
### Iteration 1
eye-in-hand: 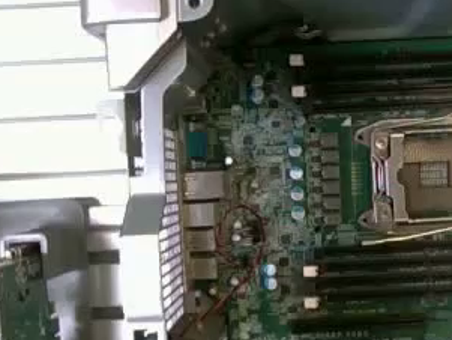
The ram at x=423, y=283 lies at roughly 37.9 cm from the camera.
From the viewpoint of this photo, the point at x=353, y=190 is 38.8 cm away.
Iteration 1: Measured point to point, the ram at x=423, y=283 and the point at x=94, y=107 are 25.8 cm apart.

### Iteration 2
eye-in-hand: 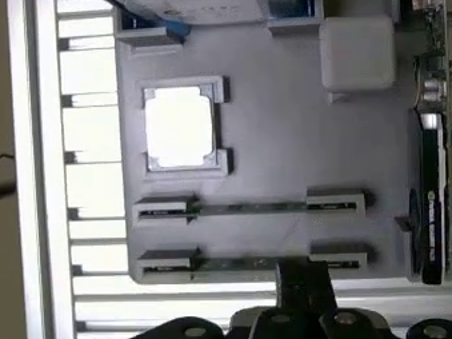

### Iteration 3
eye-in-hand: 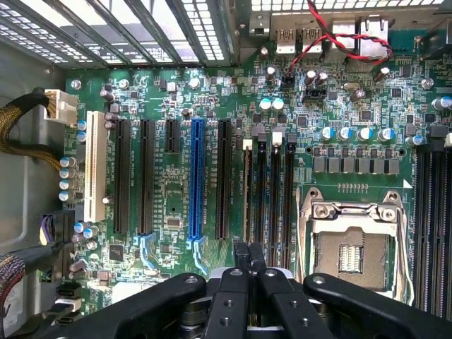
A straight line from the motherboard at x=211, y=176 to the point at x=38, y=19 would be 14.4 cm long.
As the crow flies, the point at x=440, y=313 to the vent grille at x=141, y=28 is 27.6 cm.

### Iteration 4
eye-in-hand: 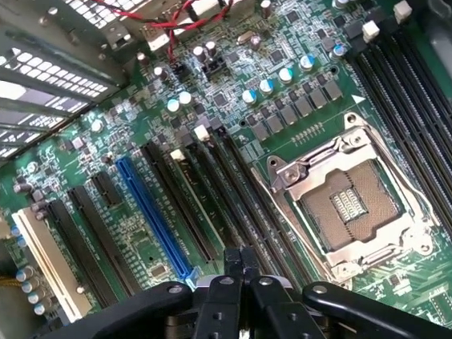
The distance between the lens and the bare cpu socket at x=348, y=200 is 20.5 cm.
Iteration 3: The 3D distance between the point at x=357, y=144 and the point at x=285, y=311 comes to 15.9 cm.
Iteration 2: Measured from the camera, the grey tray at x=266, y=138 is 34.0 cm away.
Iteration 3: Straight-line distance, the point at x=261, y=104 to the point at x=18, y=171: 18.2 cm.
